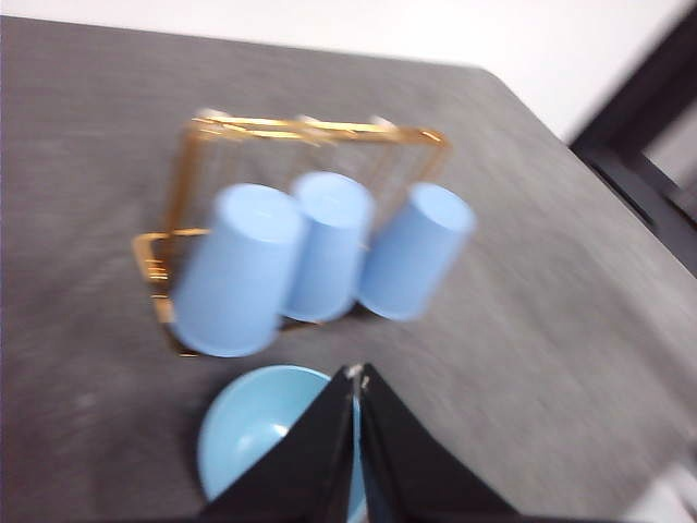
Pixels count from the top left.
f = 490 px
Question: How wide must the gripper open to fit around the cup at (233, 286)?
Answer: 71 millimeters

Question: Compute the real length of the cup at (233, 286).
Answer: 129 millimeters

